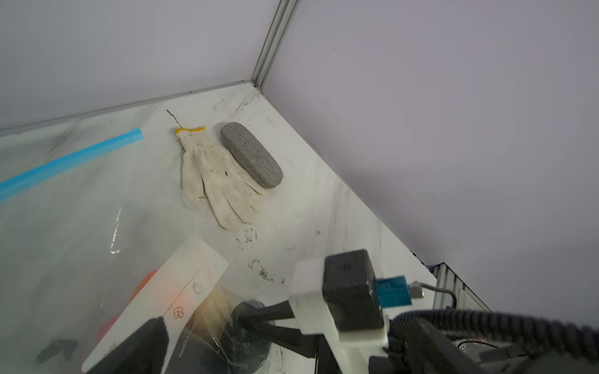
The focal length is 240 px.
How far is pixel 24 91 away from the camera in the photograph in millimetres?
329

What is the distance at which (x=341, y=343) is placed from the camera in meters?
0.131

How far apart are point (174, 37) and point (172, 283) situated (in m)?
0.428

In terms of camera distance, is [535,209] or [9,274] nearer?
[9,274]

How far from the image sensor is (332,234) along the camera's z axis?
53.3 centimetres

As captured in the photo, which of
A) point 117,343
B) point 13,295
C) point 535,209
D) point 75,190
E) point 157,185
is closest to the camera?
point 117,343

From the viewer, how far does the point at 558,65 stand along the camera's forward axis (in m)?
0.437

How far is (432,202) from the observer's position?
63.2 centimetres

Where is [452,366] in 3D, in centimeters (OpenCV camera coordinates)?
(4.4, 4.9, 7.1)

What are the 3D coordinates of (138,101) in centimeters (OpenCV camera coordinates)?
(-32.4, -16.0, 48.4)

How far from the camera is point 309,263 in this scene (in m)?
0.143

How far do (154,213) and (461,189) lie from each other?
2.104ft

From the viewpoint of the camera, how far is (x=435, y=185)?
61.1cm

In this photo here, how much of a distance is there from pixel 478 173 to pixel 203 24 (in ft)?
2.127

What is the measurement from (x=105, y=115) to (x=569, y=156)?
0.836 meters

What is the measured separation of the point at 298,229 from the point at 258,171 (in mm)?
134

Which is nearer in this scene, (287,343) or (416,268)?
(287,343)

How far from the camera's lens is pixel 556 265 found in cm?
55.1

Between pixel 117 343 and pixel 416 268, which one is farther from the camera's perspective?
pixel 416 268

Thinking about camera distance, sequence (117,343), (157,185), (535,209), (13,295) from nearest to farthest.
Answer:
(117,343) → (13,295) → (157,185) → (535,209)

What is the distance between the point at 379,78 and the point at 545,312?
654mm

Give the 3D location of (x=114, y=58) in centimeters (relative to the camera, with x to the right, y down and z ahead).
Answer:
(-30.3, -19.7, 39.4)

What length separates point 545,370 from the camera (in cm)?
11.8
